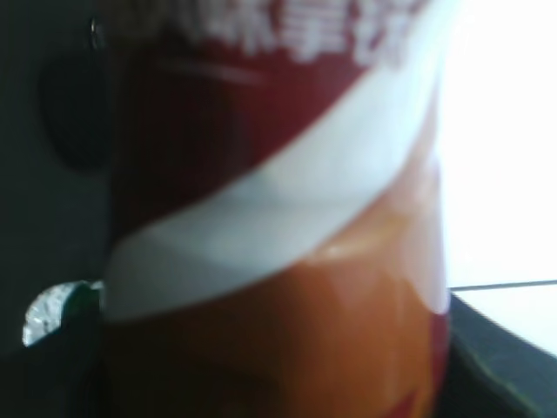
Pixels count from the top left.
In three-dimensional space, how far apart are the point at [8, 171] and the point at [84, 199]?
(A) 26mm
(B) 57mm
B
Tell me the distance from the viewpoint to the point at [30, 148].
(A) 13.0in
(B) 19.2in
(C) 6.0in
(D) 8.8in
D
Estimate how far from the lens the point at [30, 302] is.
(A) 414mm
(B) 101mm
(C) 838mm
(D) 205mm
D
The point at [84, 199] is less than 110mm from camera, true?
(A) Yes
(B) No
B
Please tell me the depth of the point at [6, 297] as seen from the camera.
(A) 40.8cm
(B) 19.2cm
B
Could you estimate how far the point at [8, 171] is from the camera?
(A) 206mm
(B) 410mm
A
